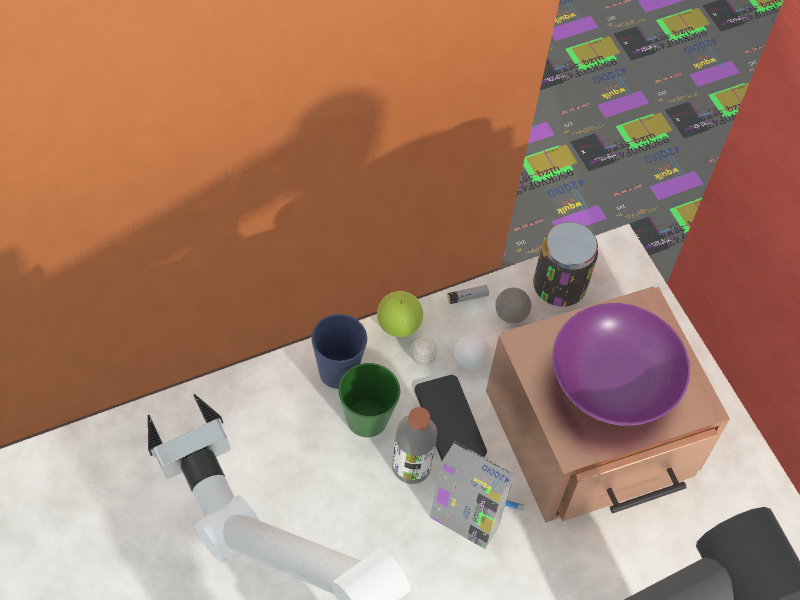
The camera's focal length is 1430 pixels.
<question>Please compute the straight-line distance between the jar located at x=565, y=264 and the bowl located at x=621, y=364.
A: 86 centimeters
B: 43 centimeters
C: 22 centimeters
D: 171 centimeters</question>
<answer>C</answer>
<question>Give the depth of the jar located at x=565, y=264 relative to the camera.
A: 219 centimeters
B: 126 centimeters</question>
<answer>A</answer>
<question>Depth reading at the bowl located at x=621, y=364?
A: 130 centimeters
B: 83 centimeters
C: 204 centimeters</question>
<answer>C</answer>
